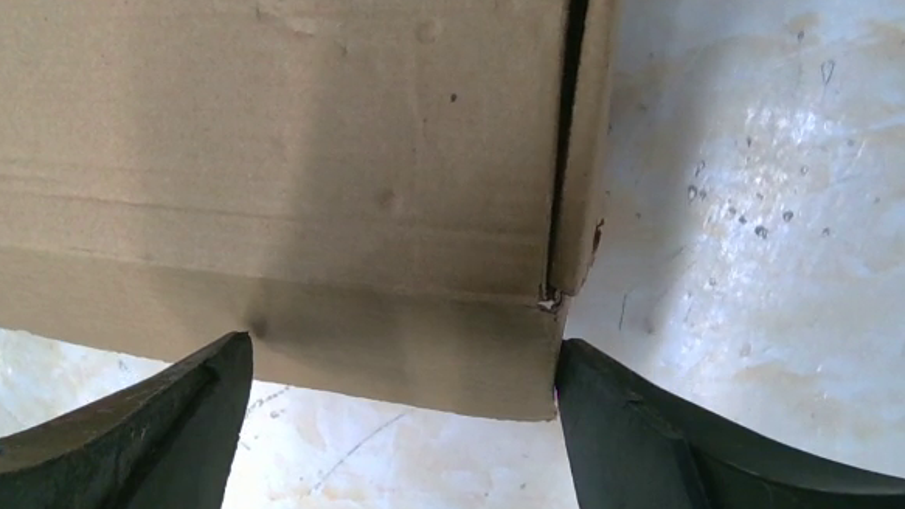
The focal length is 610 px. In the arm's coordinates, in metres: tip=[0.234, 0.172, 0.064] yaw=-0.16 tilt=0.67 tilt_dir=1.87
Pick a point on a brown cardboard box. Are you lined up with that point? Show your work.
Brown cardboard box: at (213, 114)
Where the gripper would land if lowered vertically: (396, 352)
Offset right in the picture ~ -0.037 m
Offset up in the picture ~ 0.057 m
Picture right, in the arm's axes = (cos(yaw), sin(yaw)) = (cos(-0.16), sin(-0.16)) = (0.987, -0.159)
Picture up, in the arm's axes = (-sin(yaw), cos(yaw)) = (0.159, 0.987)
Move = offset right * picture right + offset up * picture up = -0.037 * (0.987, -0.159) + 0.057 * (0.159, 0.987) = (-0.027, 0.062) m
New position = tip + move = (0.234, 0.172) + (-0.027, 0.062) = (0.207, 0.234) m
Length of the move = sqrt((-0.027)**2 + 0.062**2) = 0.068 m
Lined up (within 0.02 m)? 0.068 >= 0.02, so no
